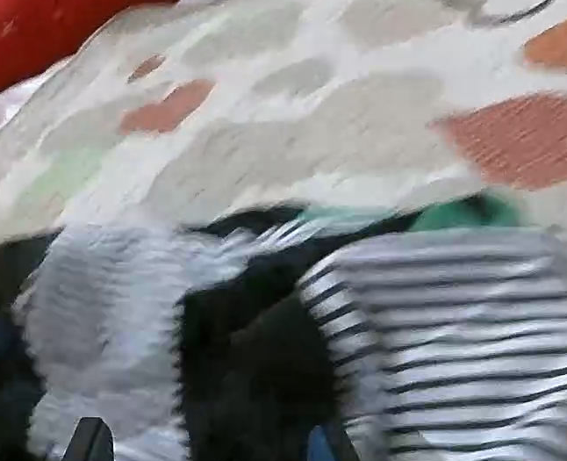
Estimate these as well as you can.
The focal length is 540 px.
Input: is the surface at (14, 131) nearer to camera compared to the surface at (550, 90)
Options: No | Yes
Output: No
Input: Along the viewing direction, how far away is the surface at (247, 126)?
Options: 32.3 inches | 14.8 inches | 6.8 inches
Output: 14.8 inches
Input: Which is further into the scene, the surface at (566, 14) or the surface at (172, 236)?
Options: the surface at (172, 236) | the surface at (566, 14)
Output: the surface at (566, 14)
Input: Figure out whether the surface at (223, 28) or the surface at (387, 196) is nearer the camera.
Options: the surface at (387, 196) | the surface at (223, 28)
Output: the surface at (387, 196)
